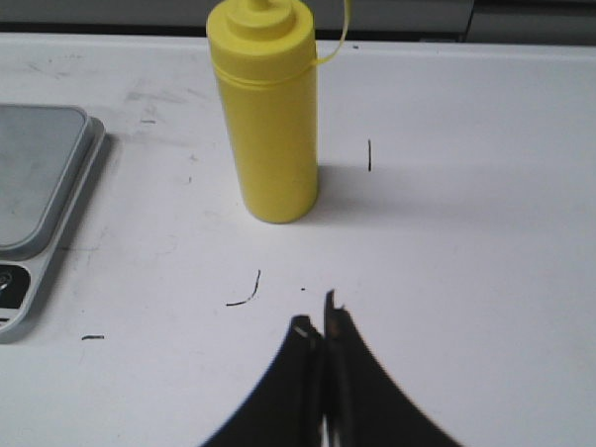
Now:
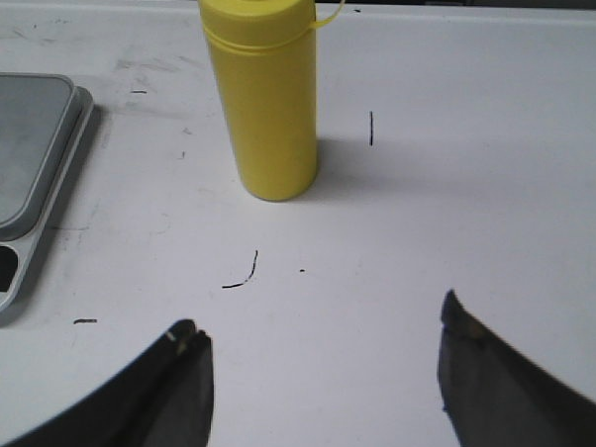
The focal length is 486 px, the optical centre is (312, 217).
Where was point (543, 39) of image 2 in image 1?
[530, 72]
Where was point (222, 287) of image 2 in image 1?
[225, 304]
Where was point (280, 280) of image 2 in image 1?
[281, 299]
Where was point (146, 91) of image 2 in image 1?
[154, 121]
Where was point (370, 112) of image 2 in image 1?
[368, 140]
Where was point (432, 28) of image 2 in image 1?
[425, 62]
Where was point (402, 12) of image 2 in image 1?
[397, 48]
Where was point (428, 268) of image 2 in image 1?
[423, 287]
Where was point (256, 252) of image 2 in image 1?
[259, 272]
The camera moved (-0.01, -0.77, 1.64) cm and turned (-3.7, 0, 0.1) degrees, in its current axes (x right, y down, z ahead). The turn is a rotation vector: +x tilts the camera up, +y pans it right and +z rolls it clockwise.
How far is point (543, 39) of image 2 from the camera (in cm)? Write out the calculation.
Same point in image 1: (530, 72)
Lens distortion: small
Corrected for the turn = (530, 72) rotated by (3.7, 0, -0.1) degrees = (534, 37)
Disparity in x = 534 - 543 = -9 px, too small to triangulate
Estimated depth ≈ 47.1 cm
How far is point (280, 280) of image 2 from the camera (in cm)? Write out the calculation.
Same point in image 1: (281, 299)
Lens distortion: small
Corrected for the turn = (281, 299) rotated by (3.7, 0, -0.1) degrees = (281, 267)
Disparity in y = 267 - 280 = -13 px
Pixels from centre = 267 - 217 = 50 px
Depth = (focal length × move down - pixels from centre × move ahead) / disparity = (486 × (-0.77) - 50 × 1.64) / (-13) = (-374.22 - 82) / (-13) = -456.22 / (-13) = 35.1 cm
